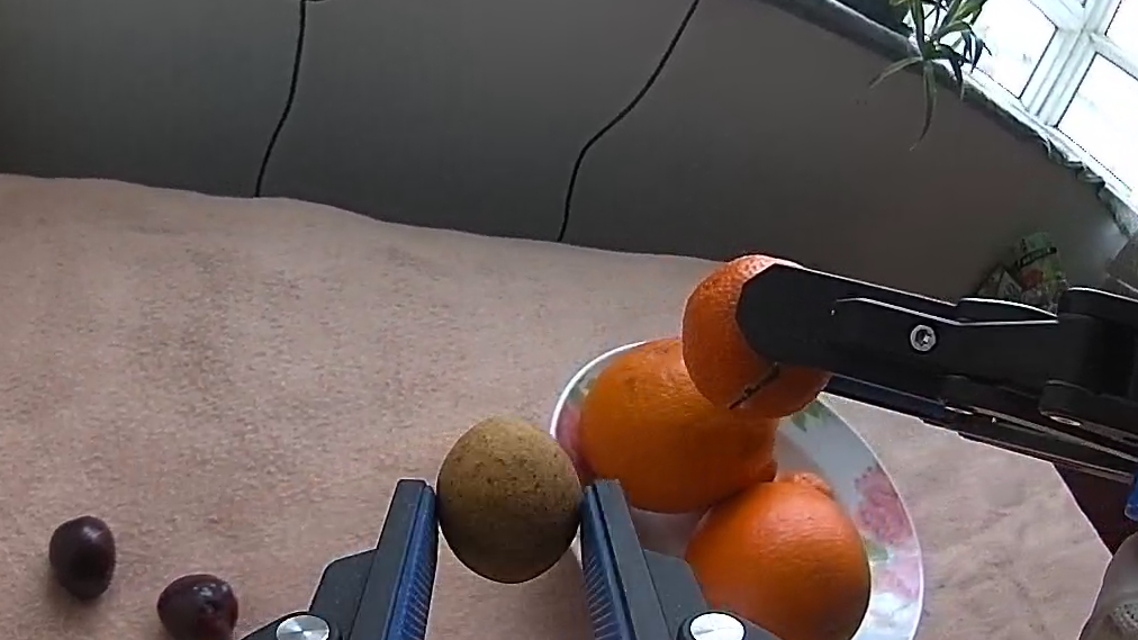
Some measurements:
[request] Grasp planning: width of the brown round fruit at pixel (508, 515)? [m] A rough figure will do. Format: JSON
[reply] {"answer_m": 0.03}
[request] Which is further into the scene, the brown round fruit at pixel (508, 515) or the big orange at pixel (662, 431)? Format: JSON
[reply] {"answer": "big orange"}
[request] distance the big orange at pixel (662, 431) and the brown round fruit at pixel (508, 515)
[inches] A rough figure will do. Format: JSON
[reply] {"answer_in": 4}
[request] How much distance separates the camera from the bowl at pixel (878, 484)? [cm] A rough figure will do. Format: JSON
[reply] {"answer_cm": 28}
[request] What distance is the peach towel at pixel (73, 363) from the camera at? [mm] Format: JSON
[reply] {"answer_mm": 229}
